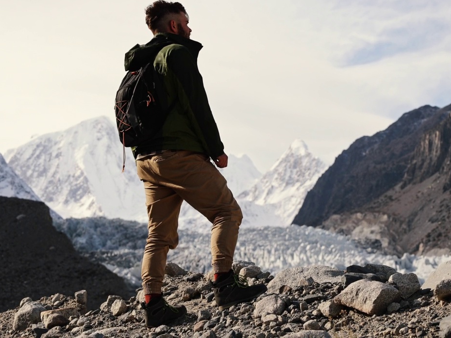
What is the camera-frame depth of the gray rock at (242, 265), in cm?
625.4
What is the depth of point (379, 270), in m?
5.742
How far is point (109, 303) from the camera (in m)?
6.113
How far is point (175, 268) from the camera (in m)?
7.012
